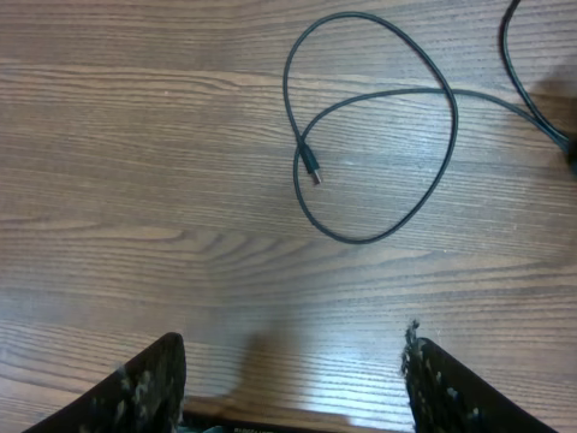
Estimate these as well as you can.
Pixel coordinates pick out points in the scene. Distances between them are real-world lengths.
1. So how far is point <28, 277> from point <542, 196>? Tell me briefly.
Around 54 cm, point to point.
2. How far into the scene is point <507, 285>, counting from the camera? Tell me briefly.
Estimated at 38 cm.
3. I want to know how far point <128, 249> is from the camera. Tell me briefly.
Around 42 cm.
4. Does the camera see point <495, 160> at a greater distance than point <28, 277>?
No
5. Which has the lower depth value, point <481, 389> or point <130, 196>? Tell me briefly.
Looks like point <481, 389>.
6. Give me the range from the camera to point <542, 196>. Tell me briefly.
The camera is 36 cm from point <542, 196>.
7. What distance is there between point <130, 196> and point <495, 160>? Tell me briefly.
37 cm or so.
